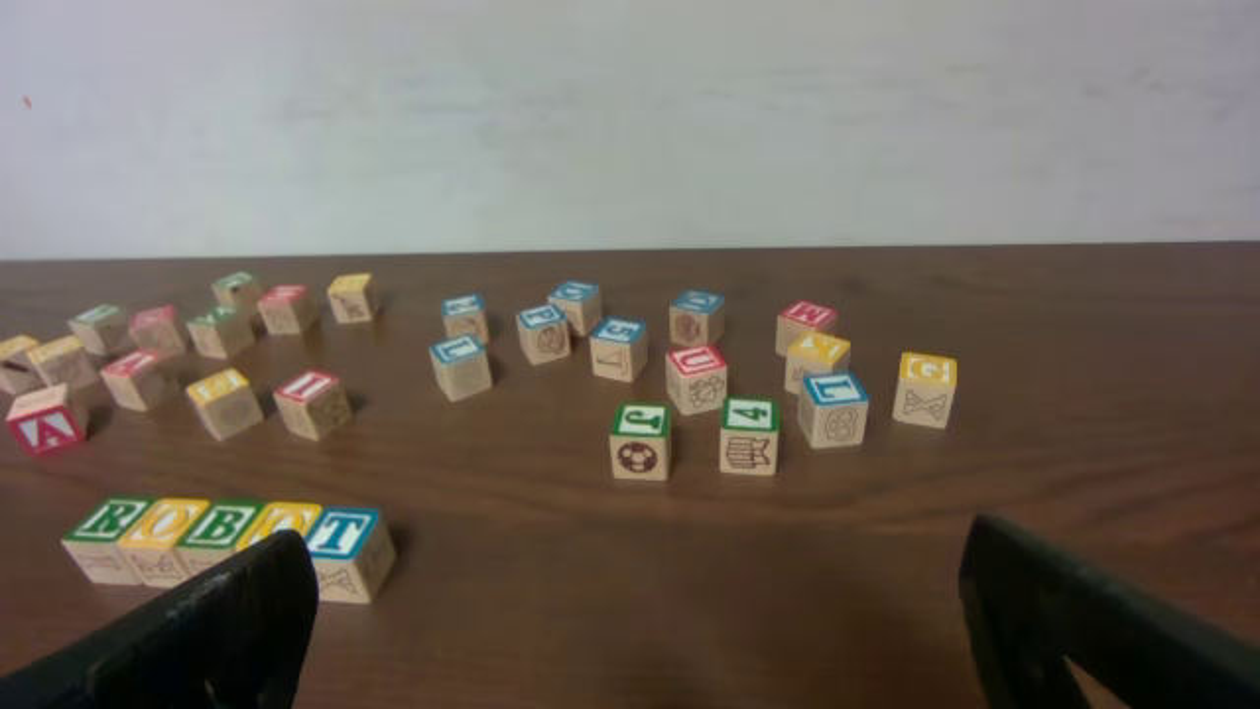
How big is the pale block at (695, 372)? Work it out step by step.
True span ~ 3.8 cm
Endpoints: (691, 350), (703, 409)
Apparent span = sqrt((703 - 691)**2 + (409 - 350)**2) = 60 px
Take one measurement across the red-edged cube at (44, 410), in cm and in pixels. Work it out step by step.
True span ~ 4.1 cm
Endpoints: (38, 390), (57, 448)
Apparent span = sqrt((57 - 38)**2 + (448 - 390)**2) = 61 px
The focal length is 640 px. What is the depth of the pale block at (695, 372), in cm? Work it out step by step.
Depth = focal length * true span / apparent span = 640 * 3.8 / 60 = 40.5 cm
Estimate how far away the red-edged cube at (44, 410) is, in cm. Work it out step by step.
Depth = focal length * true span / apparent span = 640 * 4.1 / 61 = 43.0 cm
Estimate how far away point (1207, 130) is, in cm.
52.7
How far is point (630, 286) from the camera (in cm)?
55.9
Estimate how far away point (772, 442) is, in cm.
33.6
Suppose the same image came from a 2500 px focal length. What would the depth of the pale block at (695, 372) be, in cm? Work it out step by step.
Depth = focal length * true span / apparent span = 2500 * 3.8 / 60 = 158.3 cm
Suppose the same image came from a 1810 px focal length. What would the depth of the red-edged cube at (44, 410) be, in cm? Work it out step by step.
Depth = focal length * true span / apparent span = 1810 * 4.1 / 61 = 121.7 cm
